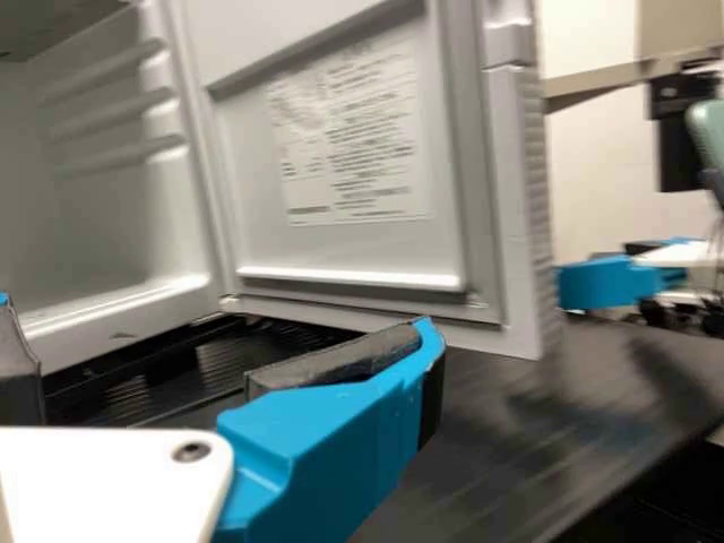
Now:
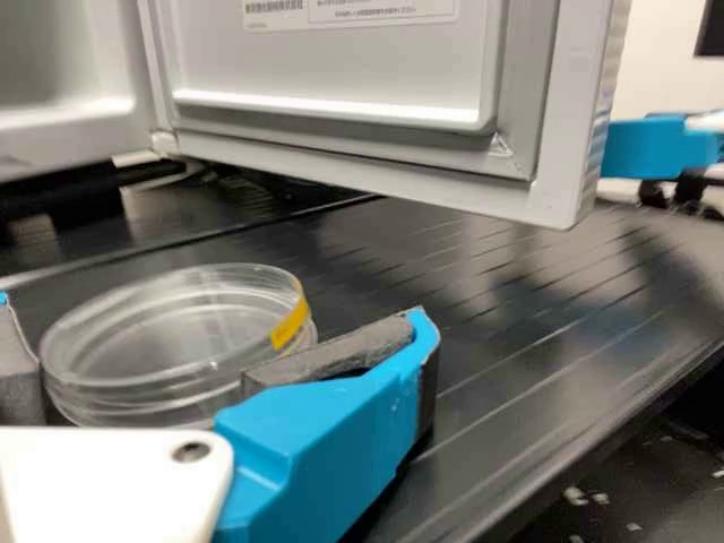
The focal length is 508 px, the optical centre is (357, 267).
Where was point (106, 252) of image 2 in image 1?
[190, 401]
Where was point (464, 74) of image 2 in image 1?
[443, 252]
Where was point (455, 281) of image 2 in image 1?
[463, 404]
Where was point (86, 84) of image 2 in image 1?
[170, 266]
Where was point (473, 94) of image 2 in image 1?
[451, 266]
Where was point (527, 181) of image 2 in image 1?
[500, 325]
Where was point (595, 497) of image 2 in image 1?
out of view
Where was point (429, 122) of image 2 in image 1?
[424, 286]
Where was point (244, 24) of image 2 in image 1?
[289, 221]
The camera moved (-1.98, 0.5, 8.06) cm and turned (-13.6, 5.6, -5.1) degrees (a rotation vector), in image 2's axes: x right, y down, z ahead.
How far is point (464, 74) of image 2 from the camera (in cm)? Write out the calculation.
Match in image 1: (443, 252)
Lens distortion: small
Without the rotation = (443, 252) rotated by (13.6, -5.6, 5.1) degrees = (401, 135)
Disparity in x = 401 - 464 = -63 px
Pixels from centre = 401 - 357 = 44 px
Depth = (focal length × move right - pixels from centre × move ahead) / disparity = (508 × (-1.98) - 44 × 8.06) / (-63) = (-1005.84 - 354.64) / (-63) = -1360.48 / (-63) = 21.6 cm
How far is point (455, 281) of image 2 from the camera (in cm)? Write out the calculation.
Match in image 1: (463, 404)
Lens distortion: small
Without the rotation = (463, 404) rotated by (13.6, -5.6, 5.1) degrees = (402, 285)
Disparity in x = 402 - 455 = -53 px
Pixels from centre = 402 - 357 = 45 px
Depth = (focal length × move right - pixels from centre × move ahead) / disparity = (508 × (-1.98) - 45 × 8.06) / (-53) = (-1005.84 - 362.7) / (-53) = -1368.54 / (-53) = 25.8 cm
